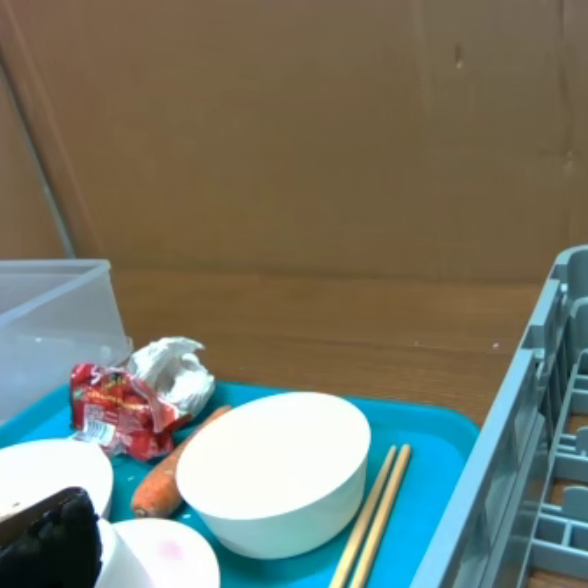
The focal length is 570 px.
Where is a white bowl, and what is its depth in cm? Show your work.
Location: (272, 469)
Edges: (206, 523), (365, 417)
Size in the image = sqrt((365 - 206)^2 + (523 - 417)^2) = 191 px
Physical size ≈ 11.2 cm
Depth = focal length * physical size / size in the image = 570 * 11.2 / 191 = 33.4 cm
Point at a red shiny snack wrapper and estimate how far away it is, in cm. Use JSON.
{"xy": [123, 420], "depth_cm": 45.6}
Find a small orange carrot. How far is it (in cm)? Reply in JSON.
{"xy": [154, 504], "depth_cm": 35.7}
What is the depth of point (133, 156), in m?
0.831
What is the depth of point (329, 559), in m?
0.326
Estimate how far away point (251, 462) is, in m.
0.355
